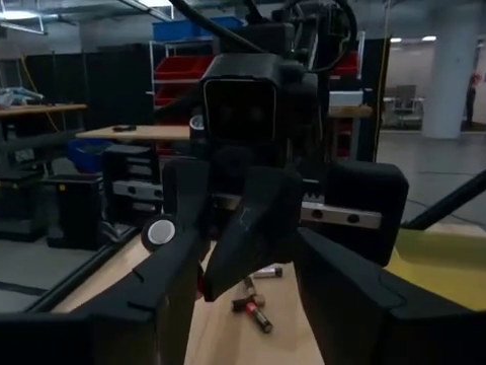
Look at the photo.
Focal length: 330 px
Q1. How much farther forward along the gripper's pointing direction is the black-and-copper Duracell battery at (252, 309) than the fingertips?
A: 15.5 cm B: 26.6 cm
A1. B: 26.6 cm

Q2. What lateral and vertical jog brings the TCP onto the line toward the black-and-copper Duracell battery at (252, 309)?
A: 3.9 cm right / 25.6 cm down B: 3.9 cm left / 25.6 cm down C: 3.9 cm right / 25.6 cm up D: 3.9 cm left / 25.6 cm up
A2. A: 3.9 cm right / 25.6 cm down

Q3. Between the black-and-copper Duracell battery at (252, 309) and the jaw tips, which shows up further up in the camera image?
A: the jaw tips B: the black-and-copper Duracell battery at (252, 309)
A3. A: the jaw tips

